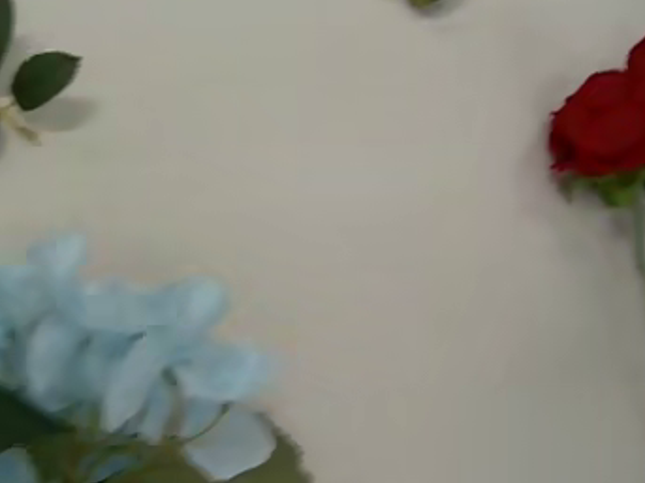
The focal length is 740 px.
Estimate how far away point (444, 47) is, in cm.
54.2
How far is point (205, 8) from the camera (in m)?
0.50
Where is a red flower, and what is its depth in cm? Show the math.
Pixel: (613, 121)
Opposite edges: (607, 73), (623, 171)
Size in pixels = sqrt((623 - 607)**2 + (171 - 73)**2) = 99 px
Actual size ~ 6.4 cm
Distance = focal length * actual size / size in pixels = 740 * 6.4 / 99 = 47.8 cm
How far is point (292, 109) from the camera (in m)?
0.48
